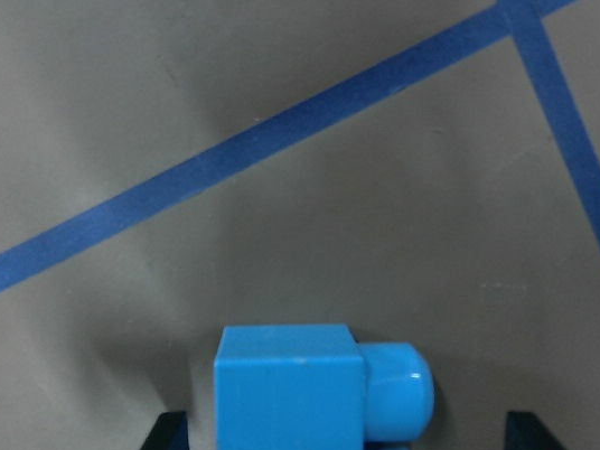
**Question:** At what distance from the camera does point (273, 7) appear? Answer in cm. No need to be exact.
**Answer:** 15 cm

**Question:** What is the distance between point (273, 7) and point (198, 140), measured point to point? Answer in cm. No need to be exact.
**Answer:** 4 cm

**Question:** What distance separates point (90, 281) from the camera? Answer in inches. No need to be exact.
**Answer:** 6 in

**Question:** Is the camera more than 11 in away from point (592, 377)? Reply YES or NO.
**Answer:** NO

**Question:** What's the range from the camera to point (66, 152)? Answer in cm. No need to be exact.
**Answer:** 15 cm

